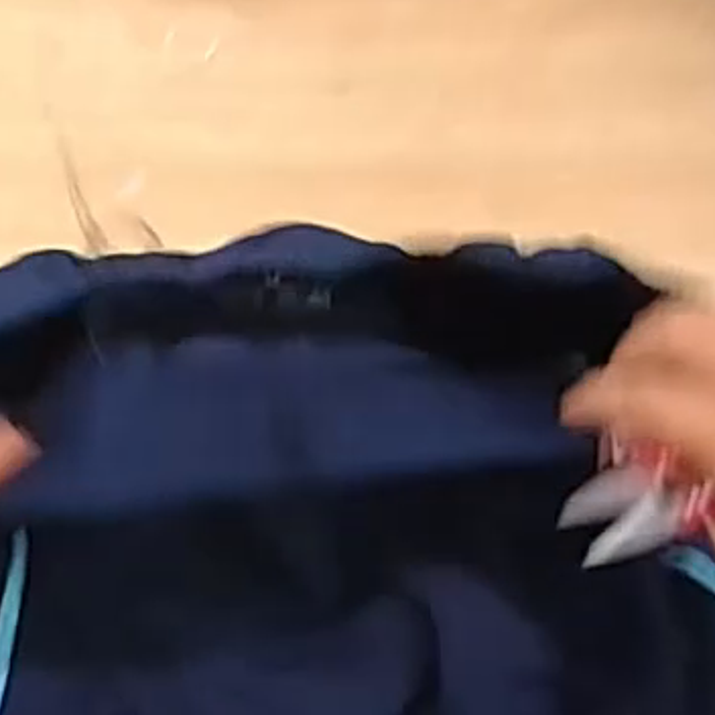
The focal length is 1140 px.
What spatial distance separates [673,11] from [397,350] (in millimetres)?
367

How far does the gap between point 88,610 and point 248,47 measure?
34.3 centimetres

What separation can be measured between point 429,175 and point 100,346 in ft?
0.957

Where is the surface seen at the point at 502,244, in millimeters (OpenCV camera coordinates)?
(58, -46, 466)

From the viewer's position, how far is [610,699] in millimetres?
474

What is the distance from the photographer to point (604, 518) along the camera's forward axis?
341mm

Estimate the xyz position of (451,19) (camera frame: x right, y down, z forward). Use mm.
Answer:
(56, -203, 683)

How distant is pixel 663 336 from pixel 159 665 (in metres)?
0.244

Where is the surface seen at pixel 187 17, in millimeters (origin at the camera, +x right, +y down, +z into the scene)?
(-100, -201, 659)

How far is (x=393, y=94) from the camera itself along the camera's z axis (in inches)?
25.80

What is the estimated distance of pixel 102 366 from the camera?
1.290 feet

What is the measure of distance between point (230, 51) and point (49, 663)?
0.360 meters

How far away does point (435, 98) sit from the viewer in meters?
0.656

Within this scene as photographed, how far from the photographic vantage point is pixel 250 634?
0.474 m

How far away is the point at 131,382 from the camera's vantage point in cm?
39.4

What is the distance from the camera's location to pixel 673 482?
35.7cm

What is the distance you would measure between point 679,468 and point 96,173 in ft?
1.204

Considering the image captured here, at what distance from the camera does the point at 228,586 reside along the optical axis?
480 mm
